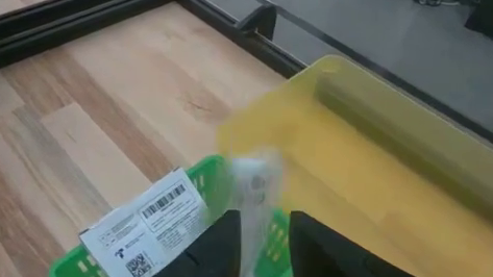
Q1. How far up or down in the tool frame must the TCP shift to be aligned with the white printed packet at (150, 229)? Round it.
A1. 7 cm down

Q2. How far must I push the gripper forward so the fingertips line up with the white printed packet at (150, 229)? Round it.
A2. 11 cm

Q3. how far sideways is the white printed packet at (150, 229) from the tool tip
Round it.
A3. 7 cm left

